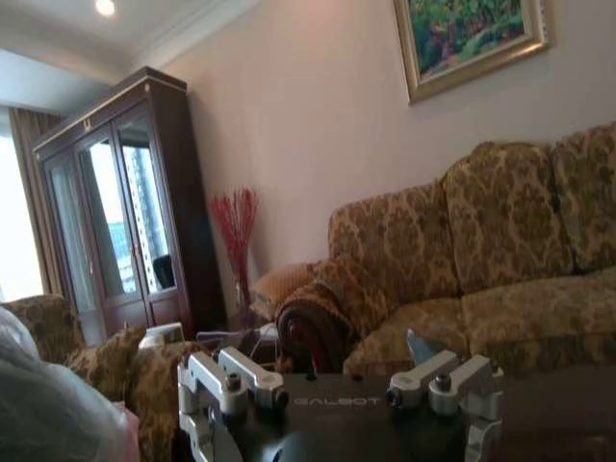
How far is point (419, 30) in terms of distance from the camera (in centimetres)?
203.2

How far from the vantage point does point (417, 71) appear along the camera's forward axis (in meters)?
2.060

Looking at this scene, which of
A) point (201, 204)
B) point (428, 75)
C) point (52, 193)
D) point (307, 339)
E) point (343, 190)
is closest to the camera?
point (307, 339)

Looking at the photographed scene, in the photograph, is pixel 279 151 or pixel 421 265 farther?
pixel 279 151

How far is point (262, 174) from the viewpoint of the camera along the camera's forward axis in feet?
8.383

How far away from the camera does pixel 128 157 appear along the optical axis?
8.547 ft

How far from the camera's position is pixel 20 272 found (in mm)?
2909

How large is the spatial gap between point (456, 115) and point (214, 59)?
6.456 feet

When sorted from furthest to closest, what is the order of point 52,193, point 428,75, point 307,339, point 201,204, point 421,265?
point 52,193
point 201,204
point 428,75
point 421,265
point 307,339

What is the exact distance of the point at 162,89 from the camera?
8.198 feet

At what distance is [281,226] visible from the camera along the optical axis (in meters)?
2.519

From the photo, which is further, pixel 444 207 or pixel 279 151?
pixel 279 151

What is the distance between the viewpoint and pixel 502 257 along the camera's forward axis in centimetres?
164.5

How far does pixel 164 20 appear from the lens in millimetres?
2728

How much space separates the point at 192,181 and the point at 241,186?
1.364 ft

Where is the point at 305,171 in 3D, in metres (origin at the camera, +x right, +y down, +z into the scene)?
(-0.049, -0.377, 2.409)

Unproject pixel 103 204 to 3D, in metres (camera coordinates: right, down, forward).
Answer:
(-1.862, -0.220, 2.770)

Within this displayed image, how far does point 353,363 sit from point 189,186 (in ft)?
6.146

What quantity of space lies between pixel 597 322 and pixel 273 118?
6.969ft

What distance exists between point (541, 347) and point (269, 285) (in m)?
1.441

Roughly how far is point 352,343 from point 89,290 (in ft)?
8.889

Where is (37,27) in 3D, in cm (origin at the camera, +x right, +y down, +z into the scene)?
(-212.8, -121.8, 240.2)

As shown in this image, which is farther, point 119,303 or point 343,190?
point 119,303
